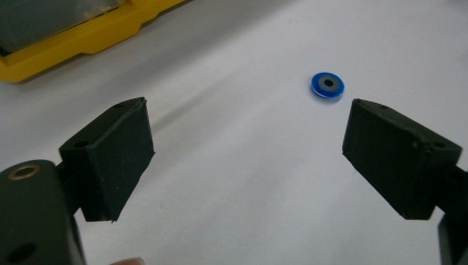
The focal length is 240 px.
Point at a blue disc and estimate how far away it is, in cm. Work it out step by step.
Position in the image: (327, 84)
Edge pixels: (311, 85), (343, 85)
Apparent size = 343 - 311 = 32 px
Actual size ~ 2.9 cm
Depth = focal length * actual size / apparent size = 240 * 2.9 / 32 = 21.8 cm
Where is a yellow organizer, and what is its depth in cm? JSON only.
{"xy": [103, 31], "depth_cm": 22.5}
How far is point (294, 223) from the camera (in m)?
0.163
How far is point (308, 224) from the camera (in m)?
0.163
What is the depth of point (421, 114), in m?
0.208
